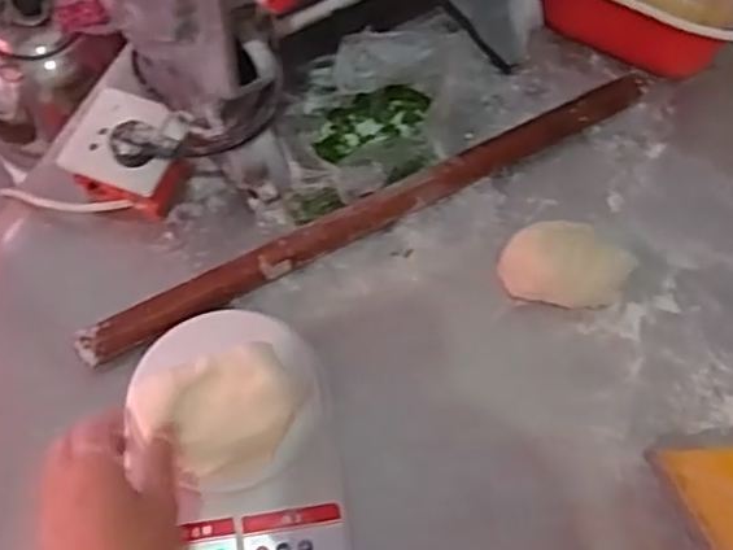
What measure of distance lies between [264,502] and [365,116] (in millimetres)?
368

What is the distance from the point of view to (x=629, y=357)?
61.9 cm

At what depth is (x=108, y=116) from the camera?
0.632m

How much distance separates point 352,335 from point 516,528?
0.193 metres

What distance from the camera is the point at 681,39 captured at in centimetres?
71.2

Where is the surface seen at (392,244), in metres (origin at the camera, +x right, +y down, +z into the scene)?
(0.022, -0.027, 0.657)

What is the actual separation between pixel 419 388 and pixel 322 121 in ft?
0.848

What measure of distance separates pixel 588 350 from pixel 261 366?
0.881 feet

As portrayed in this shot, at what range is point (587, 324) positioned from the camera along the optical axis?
62.9 cm

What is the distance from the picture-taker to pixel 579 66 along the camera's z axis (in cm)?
76.3

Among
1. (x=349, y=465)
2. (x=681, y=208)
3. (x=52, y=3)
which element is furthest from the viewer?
(x=52, y=3)

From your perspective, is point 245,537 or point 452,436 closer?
point 245,537

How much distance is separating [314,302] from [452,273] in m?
0.121

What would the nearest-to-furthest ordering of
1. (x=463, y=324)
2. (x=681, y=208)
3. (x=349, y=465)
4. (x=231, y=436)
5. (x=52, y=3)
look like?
(x=231, y=436) → (x=349, y=465) → (x=463, y=324) → (x=681, y=208) → (x=52, y=3)

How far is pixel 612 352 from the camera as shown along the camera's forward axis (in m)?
0.621

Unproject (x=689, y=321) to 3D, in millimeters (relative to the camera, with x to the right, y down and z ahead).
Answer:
(269, 38, 638)

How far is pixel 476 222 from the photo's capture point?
26.58 inches

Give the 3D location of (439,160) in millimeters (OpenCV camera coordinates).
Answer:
(66, -105, 691)

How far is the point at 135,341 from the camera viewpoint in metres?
0.588

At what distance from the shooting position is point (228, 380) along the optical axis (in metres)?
0.514

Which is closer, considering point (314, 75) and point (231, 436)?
point (231, 436)

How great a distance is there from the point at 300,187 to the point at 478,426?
241mm

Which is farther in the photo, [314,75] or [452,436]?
[314,75]
